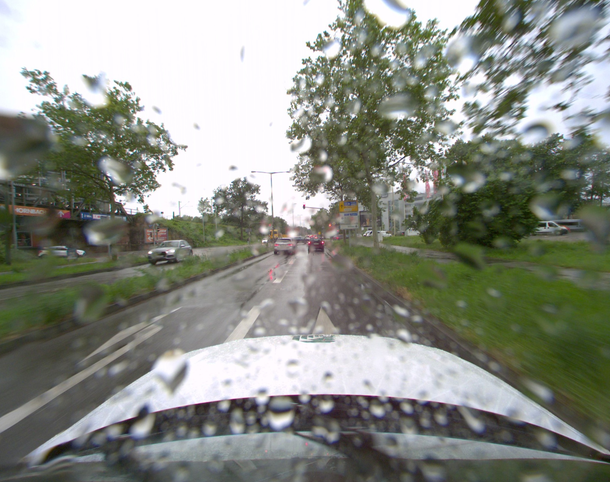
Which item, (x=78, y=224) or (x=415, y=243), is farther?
(x=78, y=224)

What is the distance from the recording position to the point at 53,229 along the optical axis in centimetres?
4262

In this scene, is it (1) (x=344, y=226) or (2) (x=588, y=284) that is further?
(1) (x=344, y=226)

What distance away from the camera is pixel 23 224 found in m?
40.8

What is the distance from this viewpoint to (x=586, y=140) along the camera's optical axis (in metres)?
4.27

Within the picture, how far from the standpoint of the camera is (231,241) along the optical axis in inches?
2596

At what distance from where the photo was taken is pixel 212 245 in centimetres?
5646

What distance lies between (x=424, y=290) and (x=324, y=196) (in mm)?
22104

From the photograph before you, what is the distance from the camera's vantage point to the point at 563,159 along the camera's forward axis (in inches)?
2179

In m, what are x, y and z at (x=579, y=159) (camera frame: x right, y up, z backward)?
(62.39, 18.32, -57.64)

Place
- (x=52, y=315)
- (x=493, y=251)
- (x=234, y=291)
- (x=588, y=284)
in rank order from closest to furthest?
(x=52, y=315)
(x=588, y=284)
(x=234, y=291)
(x=493, y=251)

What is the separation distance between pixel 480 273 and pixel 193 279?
8642mm

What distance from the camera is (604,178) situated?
178 feet

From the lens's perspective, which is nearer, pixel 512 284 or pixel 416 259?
pixel 512 284

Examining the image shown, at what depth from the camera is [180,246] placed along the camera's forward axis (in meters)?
19.8

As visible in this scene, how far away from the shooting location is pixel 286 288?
758cm

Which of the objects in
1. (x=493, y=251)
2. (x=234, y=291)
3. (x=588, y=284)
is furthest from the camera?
(x=493, y=251)

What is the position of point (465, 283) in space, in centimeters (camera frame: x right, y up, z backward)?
(307, -81, -495)

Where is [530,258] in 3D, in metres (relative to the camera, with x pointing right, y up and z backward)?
(10.24, -0.79, -11.65)

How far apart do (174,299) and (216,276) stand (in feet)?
6.71

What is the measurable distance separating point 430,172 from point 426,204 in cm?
1223

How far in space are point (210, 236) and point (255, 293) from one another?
6228 cm

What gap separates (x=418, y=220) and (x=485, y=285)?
22903mm
